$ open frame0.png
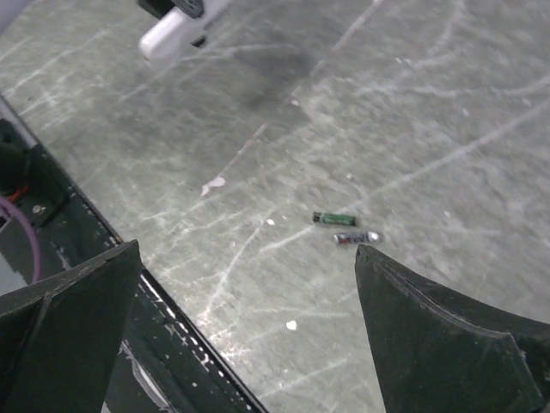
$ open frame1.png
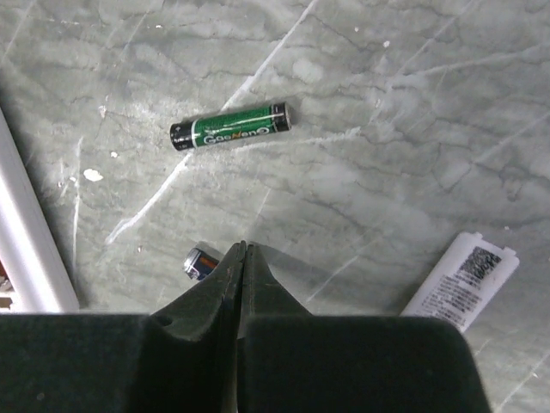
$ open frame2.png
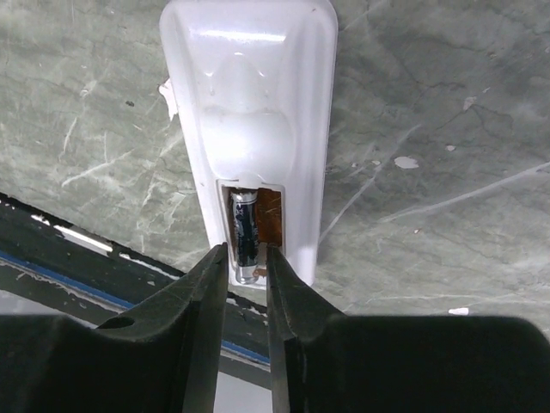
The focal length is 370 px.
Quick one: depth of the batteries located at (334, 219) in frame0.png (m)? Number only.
0.374
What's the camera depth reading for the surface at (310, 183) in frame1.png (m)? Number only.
0.140
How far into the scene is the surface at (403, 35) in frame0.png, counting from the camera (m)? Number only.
0.420
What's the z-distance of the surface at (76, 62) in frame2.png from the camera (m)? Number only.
0.130
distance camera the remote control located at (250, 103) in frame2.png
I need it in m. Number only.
0.108
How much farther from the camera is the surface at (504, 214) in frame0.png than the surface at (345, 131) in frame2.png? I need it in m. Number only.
0.213
